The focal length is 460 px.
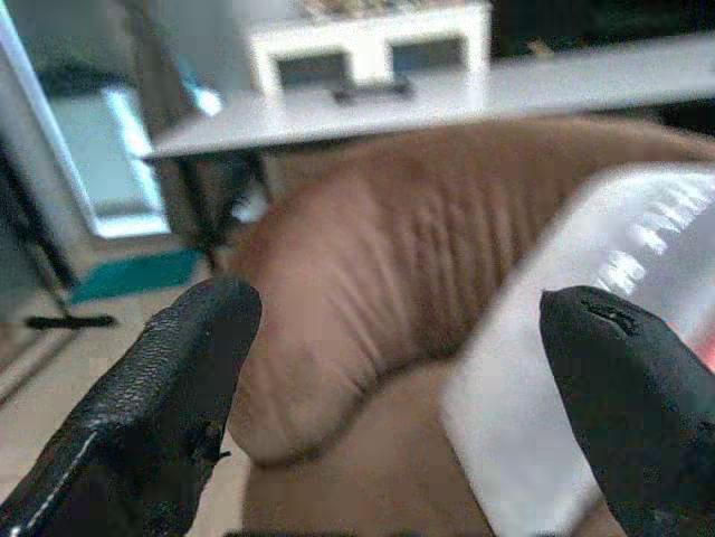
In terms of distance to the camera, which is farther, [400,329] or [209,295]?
[400,329]

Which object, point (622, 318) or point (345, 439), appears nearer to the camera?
point (622, 318)

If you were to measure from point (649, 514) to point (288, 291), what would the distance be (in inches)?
21.55

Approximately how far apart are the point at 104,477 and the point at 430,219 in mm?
672

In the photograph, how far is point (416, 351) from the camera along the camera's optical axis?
761 millimetres

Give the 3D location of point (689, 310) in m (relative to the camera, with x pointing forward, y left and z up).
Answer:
(0.394, -0.282, -0.033)

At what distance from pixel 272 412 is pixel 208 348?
0.529 meters

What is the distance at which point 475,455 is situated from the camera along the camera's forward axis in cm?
48.8

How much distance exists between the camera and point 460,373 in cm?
54.6

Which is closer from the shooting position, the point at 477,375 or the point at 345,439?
the point at 477,375

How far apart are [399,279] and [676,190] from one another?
0.381 meters

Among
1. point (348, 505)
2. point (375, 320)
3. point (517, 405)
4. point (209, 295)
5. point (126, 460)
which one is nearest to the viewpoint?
point (126, 460)

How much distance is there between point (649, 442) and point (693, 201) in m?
0.438

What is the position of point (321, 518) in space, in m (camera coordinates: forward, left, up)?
(0.548, 0.055, -0.299)

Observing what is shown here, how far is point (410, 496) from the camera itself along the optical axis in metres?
0.547

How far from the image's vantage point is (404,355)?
75.3cm

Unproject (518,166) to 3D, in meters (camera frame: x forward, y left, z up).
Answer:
(0.708, -0.239, 0.165)

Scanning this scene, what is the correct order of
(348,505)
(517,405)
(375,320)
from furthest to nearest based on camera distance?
(375,320), (348,505), (517,405)

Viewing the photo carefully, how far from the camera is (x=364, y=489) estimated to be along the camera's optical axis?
0.569 m

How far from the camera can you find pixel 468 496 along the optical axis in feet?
1.763

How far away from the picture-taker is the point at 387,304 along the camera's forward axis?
70.7cm

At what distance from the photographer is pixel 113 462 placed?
6.0cm
